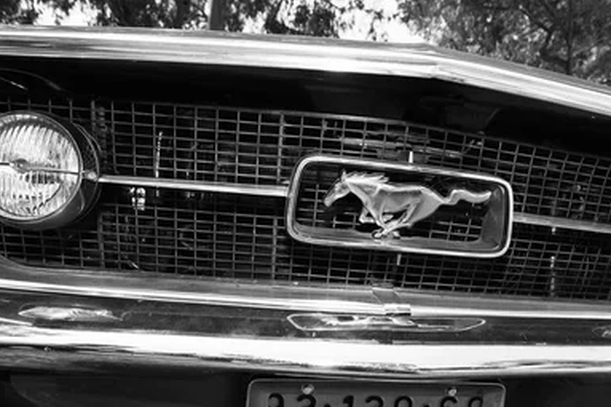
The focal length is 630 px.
What's the distance to the chrome trim strip at x=197, y=185 from the camera position? Give it in inches. Answer in JSON.
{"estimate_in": 32.4}
So which is larger, the chrome trim strip at x=197, y=185 or else the running horse emblem? Answer in JSON.
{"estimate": "chrome trim strip"}
What size is the chrome emblem surround along its longest edge? Give it in inches. Answer in JSON.
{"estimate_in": 11.8}
I'd like the distance from the camera to the running horse emblem. Give it in inches. Answer in JSON.
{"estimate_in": 32.5}
